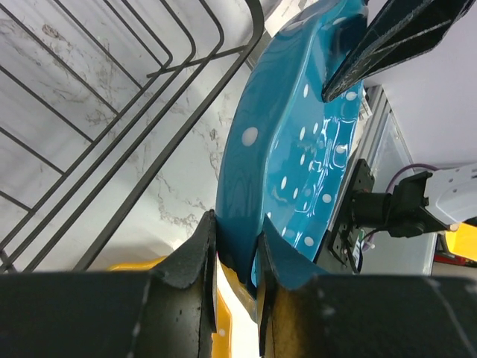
If someone accidentally deleted half the image and the part of the dish rack at (x=50, y=95) survived, which half went, left or right?
=> Right.
Scanning the photo from its left edge to its right, does the centre come after or before the dish rack at (x=50, y=95)?
=> After.
